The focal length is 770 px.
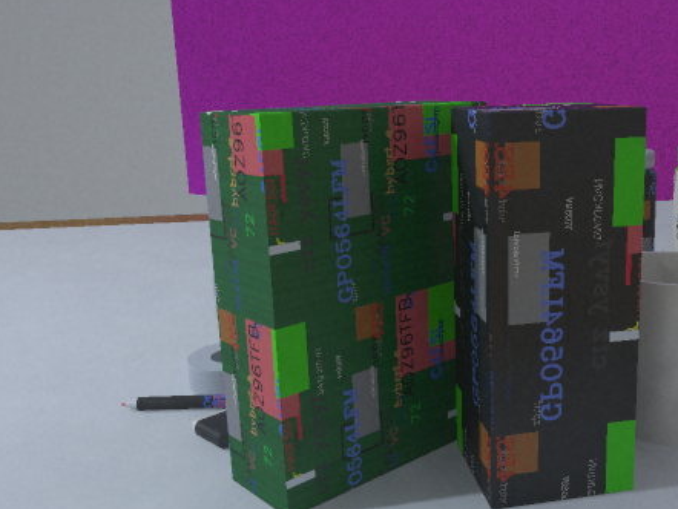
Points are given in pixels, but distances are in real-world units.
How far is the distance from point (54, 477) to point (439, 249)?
247 millimetres

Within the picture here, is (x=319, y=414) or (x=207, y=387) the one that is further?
(x=207, y=387)

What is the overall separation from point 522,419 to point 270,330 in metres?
0.128

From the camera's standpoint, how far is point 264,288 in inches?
14.36

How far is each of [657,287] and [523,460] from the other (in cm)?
11.8

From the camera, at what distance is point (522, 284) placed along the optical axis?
1.157ft

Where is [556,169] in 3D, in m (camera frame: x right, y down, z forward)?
(0.098, -0.039, 0.342)

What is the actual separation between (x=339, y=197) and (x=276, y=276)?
0.163 ft

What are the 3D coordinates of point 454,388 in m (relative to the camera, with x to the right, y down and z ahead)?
(0.067, 0.078, 0.444)

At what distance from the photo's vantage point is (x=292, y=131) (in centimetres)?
35.4

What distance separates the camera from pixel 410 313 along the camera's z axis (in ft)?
1.359

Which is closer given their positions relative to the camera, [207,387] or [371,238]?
[371,238]

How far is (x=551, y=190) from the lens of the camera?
0.344 metres

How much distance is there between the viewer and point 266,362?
37.6 centimetres

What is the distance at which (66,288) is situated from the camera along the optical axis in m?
0.866

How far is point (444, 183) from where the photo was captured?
1.362 ft
